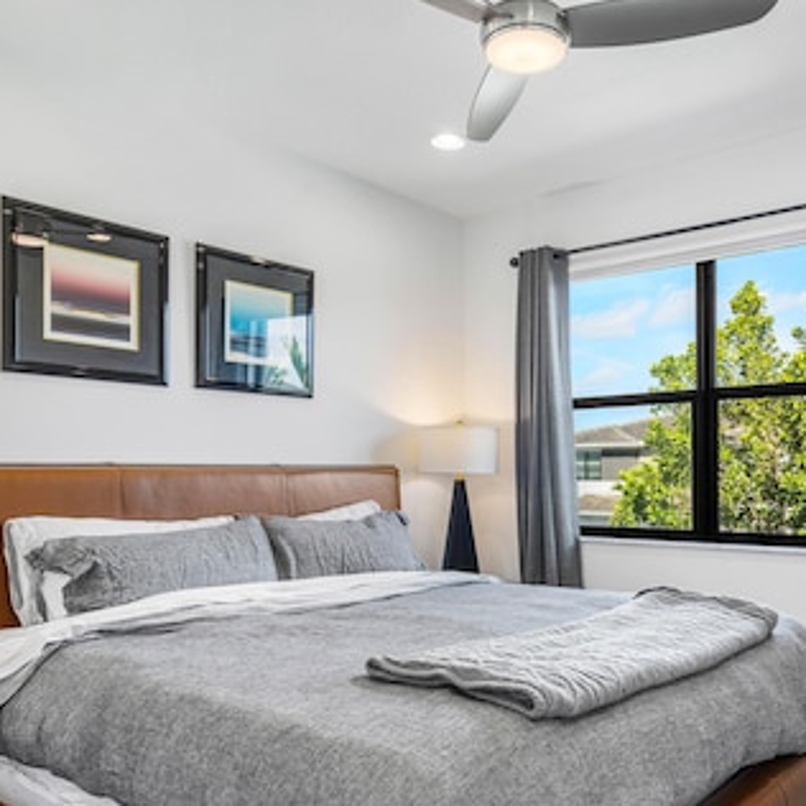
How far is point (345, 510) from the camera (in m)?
3.785
